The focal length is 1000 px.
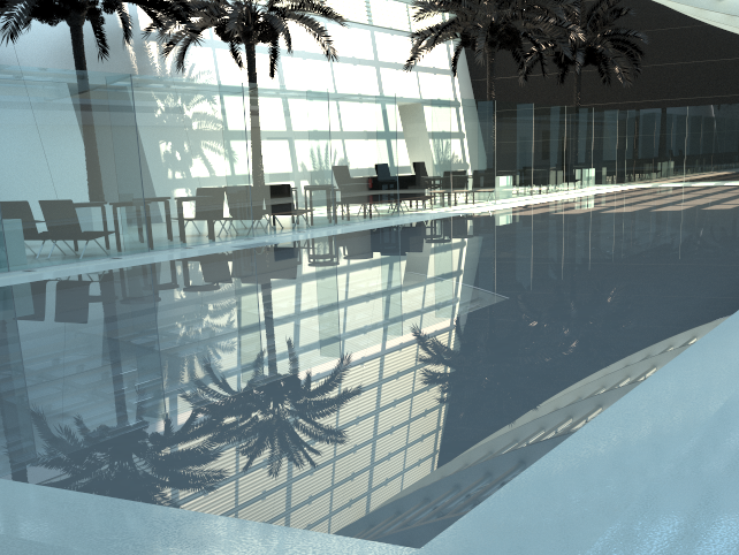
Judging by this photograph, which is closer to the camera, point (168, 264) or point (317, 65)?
point (168, 264)

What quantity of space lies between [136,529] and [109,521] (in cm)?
16

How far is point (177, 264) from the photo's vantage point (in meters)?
14.6

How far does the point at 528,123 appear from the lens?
30588 mm

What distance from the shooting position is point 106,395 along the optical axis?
6.04 metres

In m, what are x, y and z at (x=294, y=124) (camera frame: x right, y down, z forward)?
(-1.43, -2.81, 19.99)

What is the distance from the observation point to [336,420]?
5203 millimetres

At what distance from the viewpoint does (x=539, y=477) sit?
409cm

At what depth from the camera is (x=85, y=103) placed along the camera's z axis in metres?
15.3

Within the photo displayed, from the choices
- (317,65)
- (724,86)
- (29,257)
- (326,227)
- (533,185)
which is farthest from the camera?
(724,86)

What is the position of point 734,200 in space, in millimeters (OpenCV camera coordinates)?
(8917, -1797, 25439)

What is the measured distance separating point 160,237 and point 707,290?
31.6 feet

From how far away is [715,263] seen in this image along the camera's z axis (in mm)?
11907

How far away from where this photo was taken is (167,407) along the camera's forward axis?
5675 mm

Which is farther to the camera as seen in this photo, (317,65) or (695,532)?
(317,65)

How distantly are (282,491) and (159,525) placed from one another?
59cm

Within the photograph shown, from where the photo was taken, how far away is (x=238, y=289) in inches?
442

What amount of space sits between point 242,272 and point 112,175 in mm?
3732

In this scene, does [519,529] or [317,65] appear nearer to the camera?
[519,529]

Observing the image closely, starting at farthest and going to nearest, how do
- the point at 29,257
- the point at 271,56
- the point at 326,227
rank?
the point at 271,56, the point at 326,227, the point at 29,257

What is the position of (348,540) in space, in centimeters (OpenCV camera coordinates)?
(-8, 92, 345)

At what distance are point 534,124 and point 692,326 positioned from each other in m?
23.9

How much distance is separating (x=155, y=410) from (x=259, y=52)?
1034 inches
